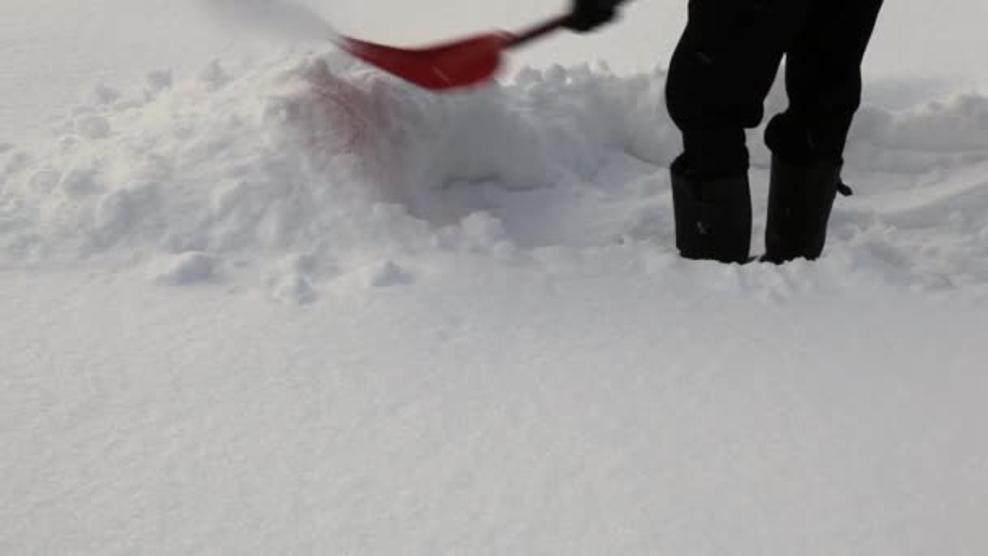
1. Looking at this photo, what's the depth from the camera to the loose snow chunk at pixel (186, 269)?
Approximately 414.6 centimetres.
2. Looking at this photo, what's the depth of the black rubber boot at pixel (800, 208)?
Approximately 437.3 centimetres.
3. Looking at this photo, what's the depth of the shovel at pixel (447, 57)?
Approximately 418.8 centimetres.
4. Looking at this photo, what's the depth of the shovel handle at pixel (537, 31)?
Approximately 396.1 centimetres.
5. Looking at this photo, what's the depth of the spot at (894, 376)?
Approximately 376.9 centimetres.
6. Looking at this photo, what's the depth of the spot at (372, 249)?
Approximately 423.2 centimetres.
